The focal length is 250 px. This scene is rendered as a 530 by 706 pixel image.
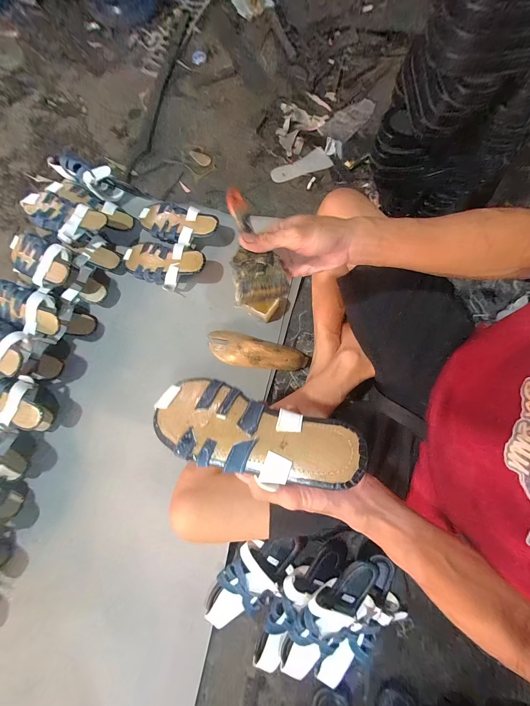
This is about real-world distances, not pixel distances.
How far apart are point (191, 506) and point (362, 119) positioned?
3.634ft

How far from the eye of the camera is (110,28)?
878mm

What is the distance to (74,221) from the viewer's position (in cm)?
60.4

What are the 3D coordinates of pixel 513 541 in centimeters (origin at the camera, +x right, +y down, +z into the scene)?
(24.8, 18.9, 25.0)

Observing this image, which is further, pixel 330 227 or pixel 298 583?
pixel 298 583

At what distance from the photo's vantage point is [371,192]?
713 millimetres

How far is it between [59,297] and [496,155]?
100.6 cm

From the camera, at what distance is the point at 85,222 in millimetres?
605

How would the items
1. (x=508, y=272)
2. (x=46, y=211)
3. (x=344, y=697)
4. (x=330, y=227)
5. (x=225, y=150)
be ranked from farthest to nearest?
(x=225, y=150), (x=46, y=211), (x=344, y=697), (x=508, y=272), (x=330, y=227)

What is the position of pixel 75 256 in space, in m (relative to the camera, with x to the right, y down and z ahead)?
(-0.479, -0.245, 0.632)

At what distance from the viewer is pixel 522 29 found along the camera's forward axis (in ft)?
1.038

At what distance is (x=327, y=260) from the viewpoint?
32.9 centimetres

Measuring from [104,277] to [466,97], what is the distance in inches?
31.33

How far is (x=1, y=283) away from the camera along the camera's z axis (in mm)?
560

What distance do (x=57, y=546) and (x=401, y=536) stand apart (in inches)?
27.65

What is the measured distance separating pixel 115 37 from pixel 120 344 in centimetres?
114.7

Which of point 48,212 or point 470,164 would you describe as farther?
point 48,212

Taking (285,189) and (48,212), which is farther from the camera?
(285,189)

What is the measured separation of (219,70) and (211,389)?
3.625ft

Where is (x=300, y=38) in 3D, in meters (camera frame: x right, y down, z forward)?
(0.114, -1.007, 0.801)

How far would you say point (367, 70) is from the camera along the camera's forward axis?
795 millimetres

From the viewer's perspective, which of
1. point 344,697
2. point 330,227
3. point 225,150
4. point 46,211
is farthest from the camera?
point 225,150

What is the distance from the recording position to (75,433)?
58.7cm
